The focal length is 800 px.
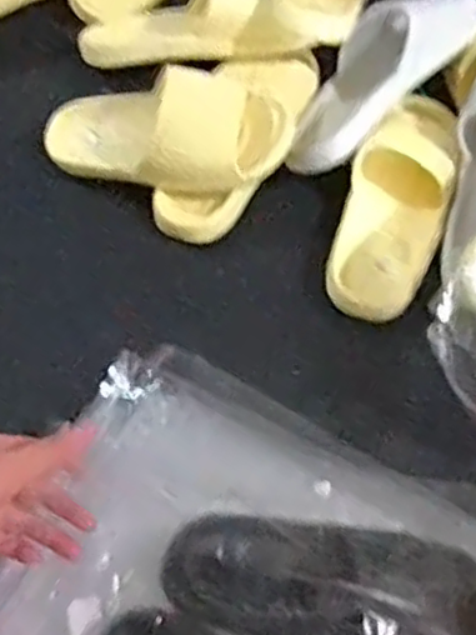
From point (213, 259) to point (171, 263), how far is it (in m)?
0.039

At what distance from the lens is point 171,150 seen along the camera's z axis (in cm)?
72.7

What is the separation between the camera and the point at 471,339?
0.608m

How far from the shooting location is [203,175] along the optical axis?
29.12 inches

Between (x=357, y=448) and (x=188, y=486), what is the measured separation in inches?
5.63

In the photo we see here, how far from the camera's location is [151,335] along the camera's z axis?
0.708 metres

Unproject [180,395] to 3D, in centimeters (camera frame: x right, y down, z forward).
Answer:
(-4.8, 6.6, 68.7)

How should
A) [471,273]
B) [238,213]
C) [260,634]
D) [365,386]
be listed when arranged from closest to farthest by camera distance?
[260,634] → [471,273] → [365,386] → [238,213]

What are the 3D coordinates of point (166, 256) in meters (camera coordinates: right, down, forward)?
(-0.066, -0.057, 0.759)

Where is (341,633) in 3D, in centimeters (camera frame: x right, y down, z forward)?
(6.8, 20.6, 52.0)

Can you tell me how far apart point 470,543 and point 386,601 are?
3.63 inches

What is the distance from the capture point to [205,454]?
0.662 metres

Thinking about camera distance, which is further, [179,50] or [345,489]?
[179,50]

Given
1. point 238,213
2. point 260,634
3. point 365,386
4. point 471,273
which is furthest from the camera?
point 238,213

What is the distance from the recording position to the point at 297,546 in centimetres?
57.8

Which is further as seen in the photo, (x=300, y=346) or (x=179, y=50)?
(x=179, y=50)

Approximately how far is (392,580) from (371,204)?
1.151 ft

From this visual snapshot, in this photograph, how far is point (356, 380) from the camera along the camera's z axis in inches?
27.09

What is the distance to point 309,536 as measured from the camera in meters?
0.577

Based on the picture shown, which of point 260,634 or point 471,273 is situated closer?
point 260,634

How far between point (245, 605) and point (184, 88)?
43.6cm

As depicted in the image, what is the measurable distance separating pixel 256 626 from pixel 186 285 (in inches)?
12.17

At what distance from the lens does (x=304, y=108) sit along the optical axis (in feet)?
2.697
